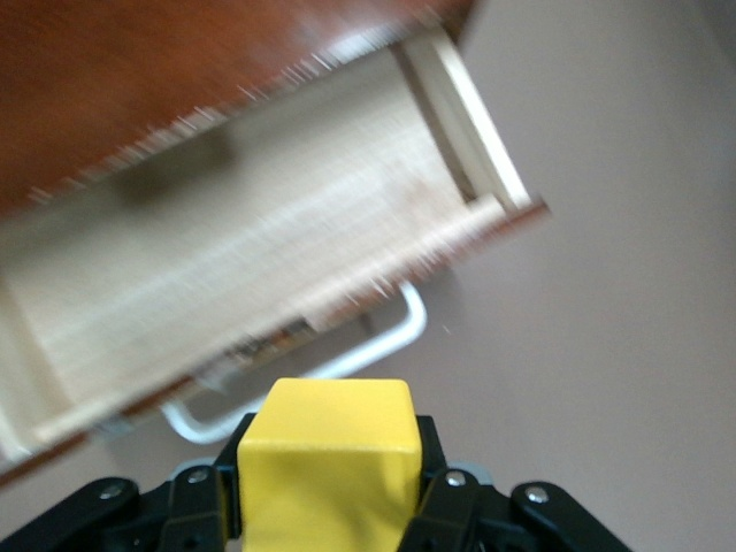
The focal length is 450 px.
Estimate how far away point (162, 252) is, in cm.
29.3
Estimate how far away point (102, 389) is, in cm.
28.9
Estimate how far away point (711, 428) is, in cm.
43.2
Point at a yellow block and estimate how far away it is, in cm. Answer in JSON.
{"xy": [330, 449], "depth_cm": 11.9}
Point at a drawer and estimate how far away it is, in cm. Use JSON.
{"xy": [236, 244], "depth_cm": 29.5}
